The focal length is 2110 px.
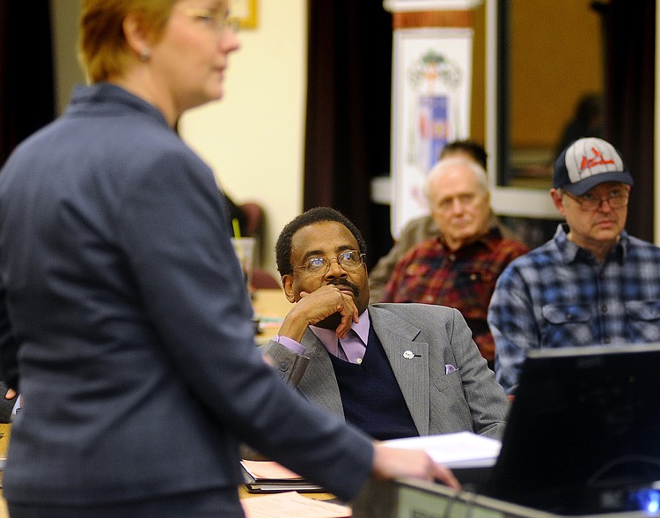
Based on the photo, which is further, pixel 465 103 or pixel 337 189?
pixel 337 189

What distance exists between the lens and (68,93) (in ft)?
57.1

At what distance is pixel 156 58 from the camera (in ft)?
8.27

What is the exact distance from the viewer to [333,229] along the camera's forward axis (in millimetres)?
4812

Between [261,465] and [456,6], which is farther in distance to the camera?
[456,6]

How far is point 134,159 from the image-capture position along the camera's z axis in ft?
7.77

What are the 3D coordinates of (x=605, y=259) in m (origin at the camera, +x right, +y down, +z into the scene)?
(0.85, 0.00, 6.52)

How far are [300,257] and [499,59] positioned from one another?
7.26 m

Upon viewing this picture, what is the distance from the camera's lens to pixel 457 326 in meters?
4.79

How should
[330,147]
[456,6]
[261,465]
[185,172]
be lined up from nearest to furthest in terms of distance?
[185,172] → [261,465] → [456,6] → [330,147]

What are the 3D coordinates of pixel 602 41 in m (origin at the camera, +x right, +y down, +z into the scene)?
(1.33, -1.06, 10.34)

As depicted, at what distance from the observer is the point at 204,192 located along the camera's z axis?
242 centimetres

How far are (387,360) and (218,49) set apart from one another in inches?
83.0

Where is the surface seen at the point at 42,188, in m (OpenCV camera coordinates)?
(-0.33, -0.08, 2.42)

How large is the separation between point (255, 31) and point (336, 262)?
980cm

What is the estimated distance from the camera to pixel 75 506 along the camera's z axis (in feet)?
7.66

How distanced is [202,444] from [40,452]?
18 centimetres

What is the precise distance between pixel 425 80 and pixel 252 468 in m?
7.30

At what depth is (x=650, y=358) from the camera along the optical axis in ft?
9.11

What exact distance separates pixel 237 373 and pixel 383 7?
10.9 metres

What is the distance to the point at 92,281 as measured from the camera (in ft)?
7.81

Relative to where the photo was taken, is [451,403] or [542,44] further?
[542,44]

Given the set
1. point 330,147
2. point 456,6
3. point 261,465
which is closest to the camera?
point 261,465
